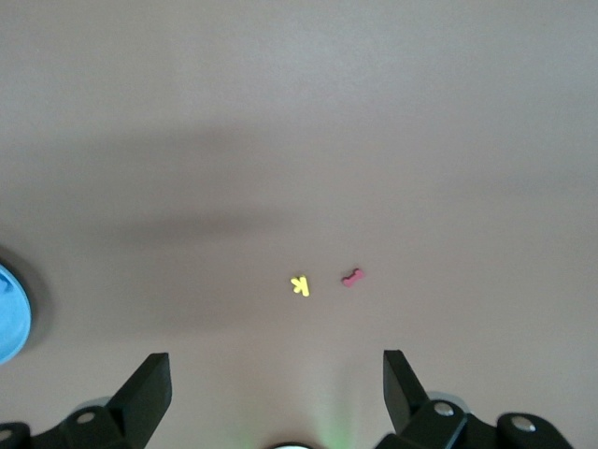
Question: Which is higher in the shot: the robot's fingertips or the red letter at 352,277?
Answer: In the shot, the red letter at 352,277 appears higher than the robot's fingertips.

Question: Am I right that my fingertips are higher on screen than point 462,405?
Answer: Yes.

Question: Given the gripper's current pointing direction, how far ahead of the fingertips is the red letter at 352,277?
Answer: 38.7 cm along the approach axis.

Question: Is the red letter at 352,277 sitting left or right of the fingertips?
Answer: From what I can see, right.

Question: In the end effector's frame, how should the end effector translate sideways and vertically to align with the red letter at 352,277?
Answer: It's 9.4 cm to the right and 6.4 cm down in the gripper's frame.

